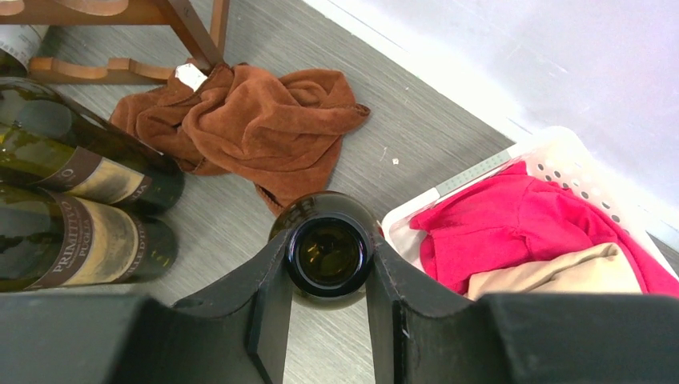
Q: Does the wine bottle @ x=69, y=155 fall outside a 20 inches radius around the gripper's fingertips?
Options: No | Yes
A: No
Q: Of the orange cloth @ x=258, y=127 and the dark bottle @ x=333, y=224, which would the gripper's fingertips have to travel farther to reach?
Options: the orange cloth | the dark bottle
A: the orange cloth
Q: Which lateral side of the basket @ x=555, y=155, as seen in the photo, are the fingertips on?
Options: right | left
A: left
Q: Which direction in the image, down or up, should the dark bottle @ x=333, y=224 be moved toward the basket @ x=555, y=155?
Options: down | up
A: up
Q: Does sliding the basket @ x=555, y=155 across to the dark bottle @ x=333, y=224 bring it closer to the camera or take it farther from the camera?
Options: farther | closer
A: closer
